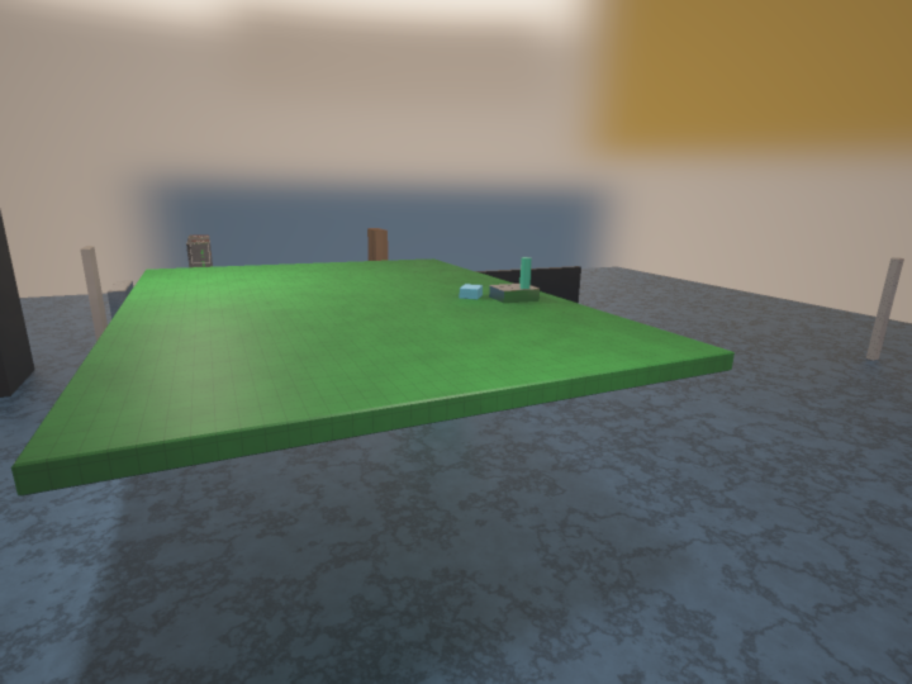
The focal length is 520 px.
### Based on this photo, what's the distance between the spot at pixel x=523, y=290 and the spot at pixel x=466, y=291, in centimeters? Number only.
12.1

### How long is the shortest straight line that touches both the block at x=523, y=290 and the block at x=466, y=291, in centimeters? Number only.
1.8

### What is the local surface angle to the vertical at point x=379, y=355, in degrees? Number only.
90

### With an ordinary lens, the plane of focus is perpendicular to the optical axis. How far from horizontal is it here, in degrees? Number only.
74

